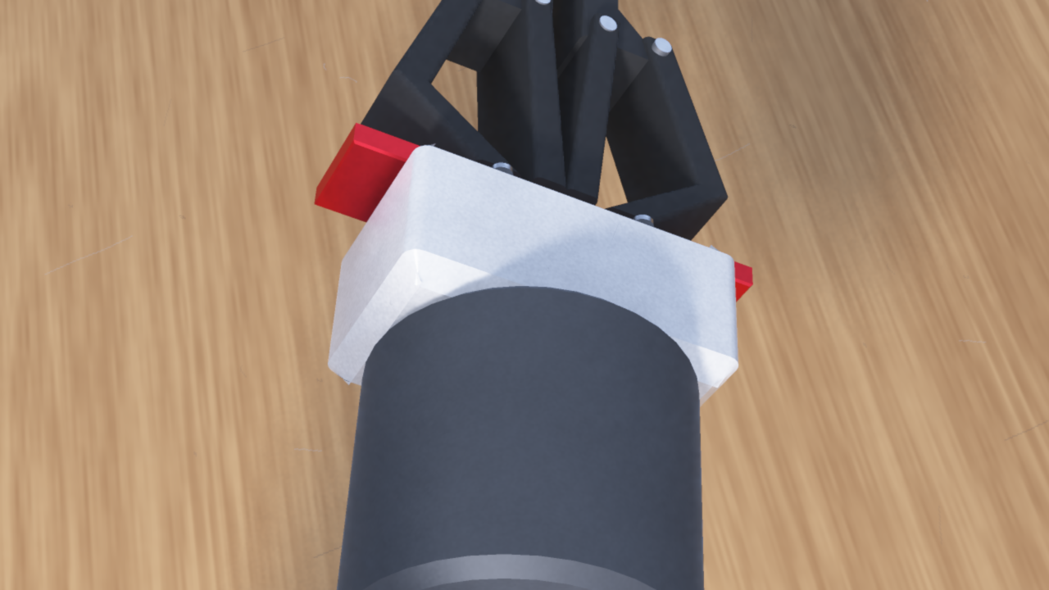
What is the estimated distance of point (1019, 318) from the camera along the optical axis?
77.0cm

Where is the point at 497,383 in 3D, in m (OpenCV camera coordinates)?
(-0.005, 0.016, 0.345)

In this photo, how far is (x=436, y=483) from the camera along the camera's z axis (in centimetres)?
33.5

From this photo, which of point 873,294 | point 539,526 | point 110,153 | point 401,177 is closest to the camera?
point 539,526

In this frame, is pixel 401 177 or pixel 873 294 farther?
pixel 873 294

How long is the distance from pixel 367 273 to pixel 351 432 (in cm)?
35.9

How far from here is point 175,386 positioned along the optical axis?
75.2 cm

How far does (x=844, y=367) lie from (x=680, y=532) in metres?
0.425

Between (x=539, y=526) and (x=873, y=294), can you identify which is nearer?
(x=539, y=526)

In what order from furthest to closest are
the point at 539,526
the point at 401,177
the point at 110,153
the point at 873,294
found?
the point at 110,153
the point at 873,294
the point at 401,177
the point at 539,526

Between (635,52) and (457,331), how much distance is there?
120 millimetres

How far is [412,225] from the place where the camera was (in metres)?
0.368

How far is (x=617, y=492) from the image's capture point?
0.335 meters

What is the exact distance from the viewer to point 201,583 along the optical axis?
0.697 metres

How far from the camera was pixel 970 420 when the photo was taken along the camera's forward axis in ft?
2.426

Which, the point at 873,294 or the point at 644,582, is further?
the point at 873,294

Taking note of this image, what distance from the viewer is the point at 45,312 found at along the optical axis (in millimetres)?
775

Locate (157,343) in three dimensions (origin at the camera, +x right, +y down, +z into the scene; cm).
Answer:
(-15.1, 2.0, 76.5)

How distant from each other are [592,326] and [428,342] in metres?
0.032

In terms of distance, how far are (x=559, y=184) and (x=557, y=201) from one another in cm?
1.7

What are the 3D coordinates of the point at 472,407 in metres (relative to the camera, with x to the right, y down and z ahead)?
(-0.010, 0.021, 0.343)

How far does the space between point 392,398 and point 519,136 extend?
3.41 inches

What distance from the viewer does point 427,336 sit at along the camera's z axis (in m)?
0.359
